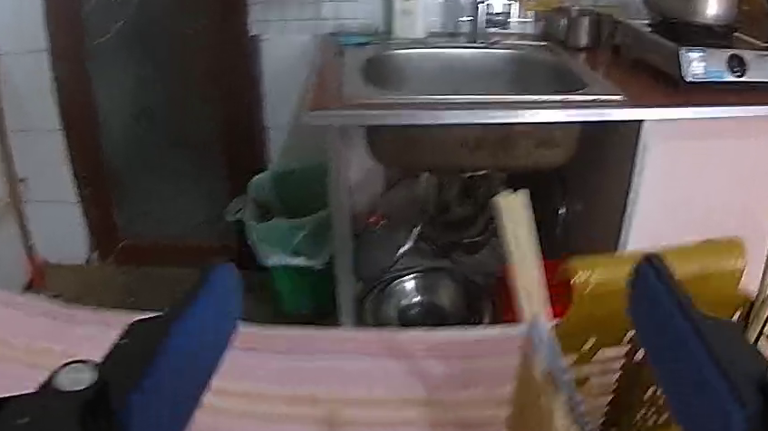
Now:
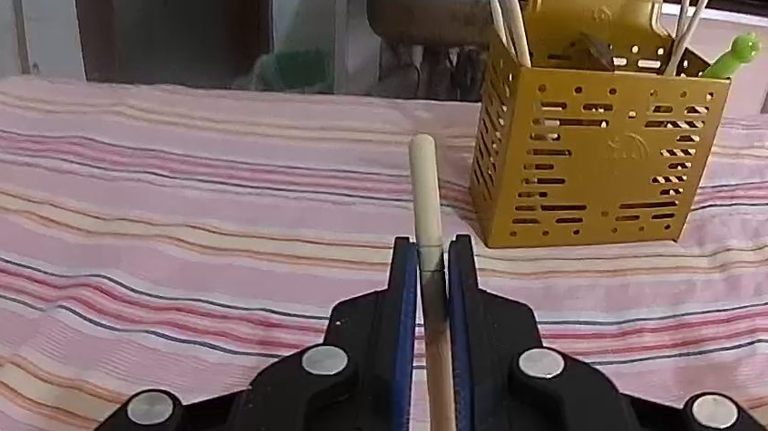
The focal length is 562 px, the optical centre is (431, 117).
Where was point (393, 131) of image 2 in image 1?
[403, 399]
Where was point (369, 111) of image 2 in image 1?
[370, 365]
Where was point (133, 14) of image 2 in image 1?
[120, 128]
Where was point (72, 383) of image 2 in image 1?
out of view
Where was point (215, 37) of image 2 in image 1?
[207, 151]
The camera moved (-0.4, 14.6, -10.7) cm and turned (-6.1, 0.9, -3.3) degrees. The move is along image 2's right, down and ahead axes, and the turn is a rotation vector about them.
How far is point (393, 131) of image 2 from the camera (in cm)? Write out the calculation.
Match in image 1: (403, 399)
Lens distortion: too large to triangulate
Estimated depth ≈ 48.4 cm
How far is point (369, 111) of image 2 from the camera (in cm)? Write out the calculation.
Match in image 1: (370, 365)
Lens distortion: too large to triangulate
Estimated depth ≈ 51.4 cm
